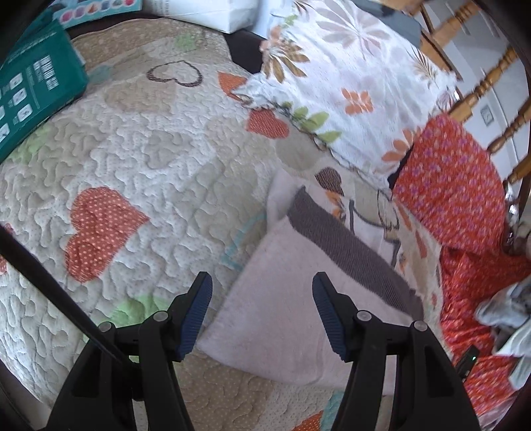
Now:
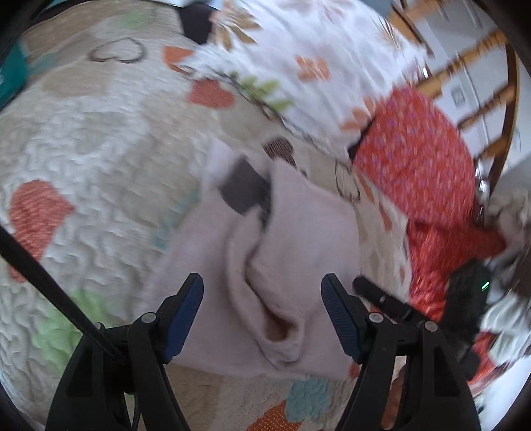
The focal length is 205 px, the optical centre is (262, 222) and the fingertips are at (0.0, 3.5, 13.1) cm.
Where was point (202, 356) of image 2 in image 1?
[262, 362]
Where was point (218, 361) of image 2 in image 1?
[276, 367]
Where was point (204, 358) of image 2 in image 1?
[264, 363]
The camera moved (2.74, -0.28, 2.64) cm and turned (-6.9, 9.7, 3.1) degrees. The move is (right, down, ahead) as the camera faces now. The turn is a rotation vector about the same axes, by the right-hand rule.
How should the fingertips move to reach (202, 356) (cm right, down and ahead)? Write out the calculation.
In image 1: (262, 362)
Lens distortion: too large to triangulate
Depth ≈ 13.6 cm
Right of the camera ≈ -5.0 cm
Down from the camera ≈ 11.1 cm
Offset = (right, down, depth) - fingertips = (-5.0, 11.1, 13.6) - (0.0, 3.5, 13.1) = (-5.0, 7.6, 0.5) cm
Is that point where the fingertips would close? no
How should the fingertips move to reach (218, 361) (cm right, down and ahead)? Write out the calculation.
In image 1: (276, 367)
Lens distortion: too large to triangulate
Depth ≈ 14.1 cm
Right of the camera ≈ -3.8 cm
Down from the camera ≈ 11.8 cm
Offset = (right, down, depth) - fingertips = (-3.8, 11.8, 14.1) - (0.0, 3.5, 13.1) = (-3.8, 8.3, 1.0) cm
Is that point where the fingertips would close? no
